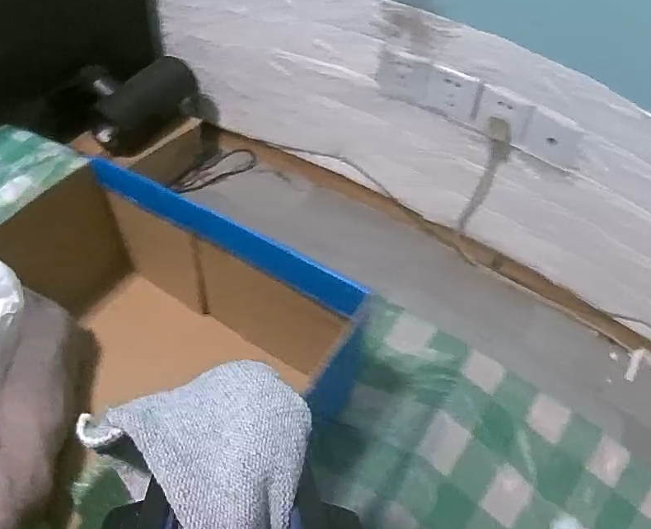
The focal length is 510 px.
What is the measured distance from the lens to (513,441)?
313mm

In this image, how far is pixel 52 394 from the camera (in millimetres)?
278

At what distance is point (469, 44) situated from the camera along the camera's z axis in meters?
0.704

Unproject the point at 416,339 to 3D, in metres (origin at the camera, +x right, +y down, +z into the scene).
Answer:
(0.066, 0.052, 0.361)

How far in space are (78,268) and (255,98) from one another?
2.366ft

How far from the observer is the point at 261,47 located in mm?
897

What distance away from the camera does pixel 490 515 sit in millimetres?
285

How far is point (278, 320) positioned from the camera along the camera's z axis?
1.054ft

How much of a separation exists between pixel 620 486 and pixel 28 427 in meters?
0.403

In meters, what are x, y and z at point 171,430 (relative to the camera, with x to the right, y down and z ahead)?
(-0.032, 0.034, 0.098)

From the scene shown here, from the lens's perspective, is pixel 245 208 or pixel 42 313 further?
pixel 245 208

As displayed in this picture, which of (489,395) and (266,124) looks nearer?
(489,395)

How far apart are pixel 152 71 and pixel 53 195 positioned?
705mm

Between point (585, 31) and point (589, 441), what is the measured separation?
0.552m

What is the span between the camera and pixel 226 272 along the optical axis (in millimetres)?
323

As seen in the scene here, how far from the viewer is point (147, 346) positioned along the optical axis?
1.161 ft
